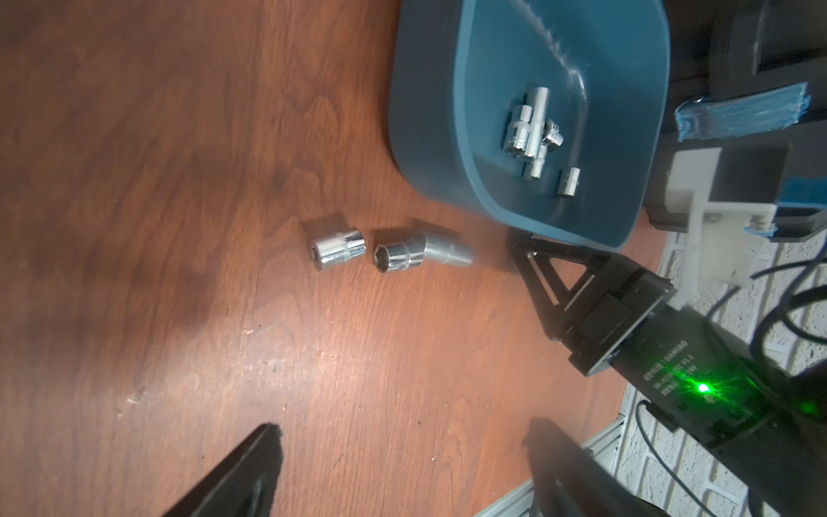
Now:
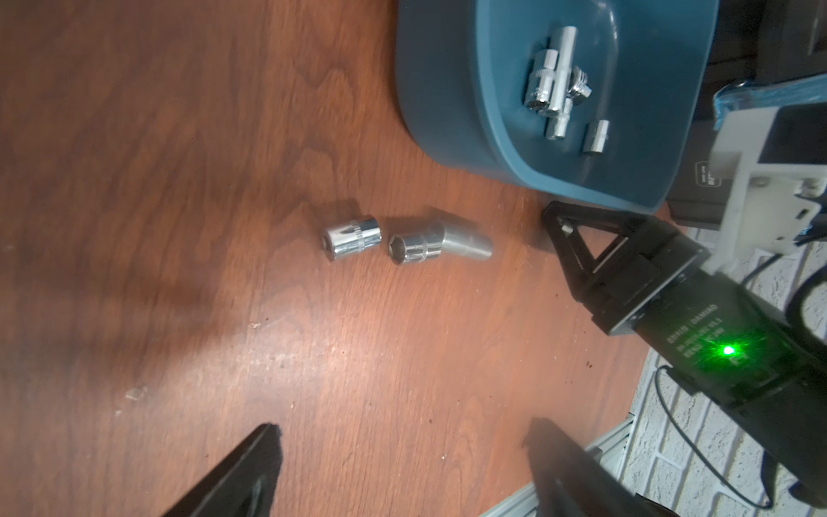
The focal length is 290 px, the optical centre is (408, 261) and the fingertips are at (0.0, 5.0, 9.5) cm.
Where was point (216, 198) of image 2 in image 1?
[212, 215]
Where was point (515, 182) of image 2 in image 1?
[487, 217]
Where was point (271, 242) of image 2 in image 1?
[263, 254]
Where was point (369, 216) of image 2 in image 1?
[354, 227]
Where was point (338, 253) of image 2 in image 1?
[326, 263]
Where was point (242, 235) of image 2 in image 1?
[236, 248]
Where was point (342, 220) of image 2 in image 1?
[329, 233]
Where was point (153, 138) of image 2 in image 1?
[155, 163]
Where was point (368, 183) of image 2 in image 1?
[353, 198]
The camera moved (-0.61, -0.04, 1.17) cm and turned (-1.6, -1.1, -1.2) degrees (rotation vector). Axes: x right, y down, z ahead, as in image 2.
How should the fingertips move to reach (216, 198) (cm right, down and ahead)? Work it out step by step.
In image 1: (212, 215)
Lens distortion: small
Corrected for the turn = (212, 215) rotated by (1.6, 1.1, 1.2) degrees = (220, 203)
Parallax in y = 203 − 198 = 5 px, too small to triangulate
Depth ≈ 11.2 cm
Right of the camera = (x − centre x) × depth ÷ focal length = (216 − 408) × 11.2 ÷ 290 = -7.4 cm
Down from the camera = (y − centre y) × depth ÷ focal length = (198 − 261) × 11.2 ÷ 290 = -2.4 cm
From the fingertips = (right, down, depth) − fingertips = (-7.4, -2.4, 11.2) − (0.0, 5.0, 9.5) = (-7.4, -7.4, 1.7) cm
Would the fingertips close on that exact spot? no
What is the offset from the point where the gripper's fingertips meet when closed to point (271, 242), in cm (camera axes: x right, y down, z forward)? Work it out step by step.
In image 1: (263, 254)
Lens distortion: small
Corrected for the turn = (263, 254) rotated by (1.6, 1.1, 1.2) degrees = (270, 243)
Parallax in x = 270 − 271 = -1 px, too small to triangulate
Depth ≈ 12.7 cm
Right of the camera = (x − centre x) × depth ÷ focal length = (271 − 408) × 12.7 ÷ 290 = -6.0 cm
Down from the camera = (y − centre y) × depth ÷ focal length = (242 − 261) × 12.7 ÷ 290 = -0.8 cm
From the fingertips = (right, down, depth) − fingertips = (-6.0, -0.8, 12.7) − (0.0, 5.0, 9.5) = (-6.0, -5.8, 3.2) cm
Would the fingertips close on that exact spot? no
